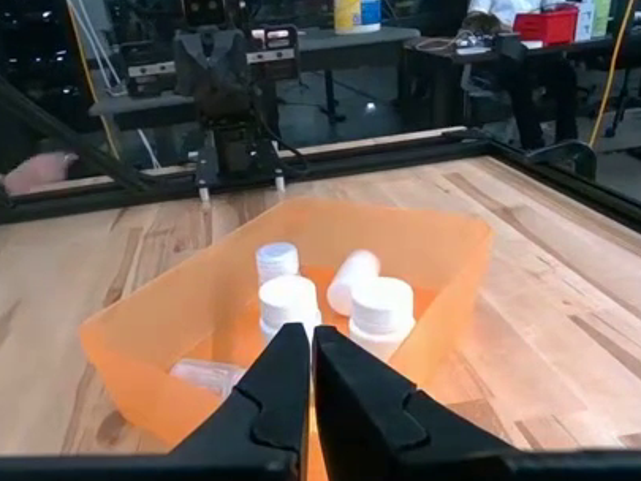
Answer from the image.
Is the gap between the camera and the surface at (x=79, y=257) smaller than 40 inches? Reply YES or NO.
YES.
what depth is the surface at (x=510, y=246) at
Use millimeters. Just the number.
505
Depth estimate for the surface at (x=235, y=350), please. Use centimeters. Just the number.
37.7
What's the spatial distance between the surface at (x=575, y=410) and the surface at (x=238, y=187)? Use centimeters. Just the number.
51.0
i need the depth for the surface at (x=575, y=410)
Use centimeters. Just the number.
30.9
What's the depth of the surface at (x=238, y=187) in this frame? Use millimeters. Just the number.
711
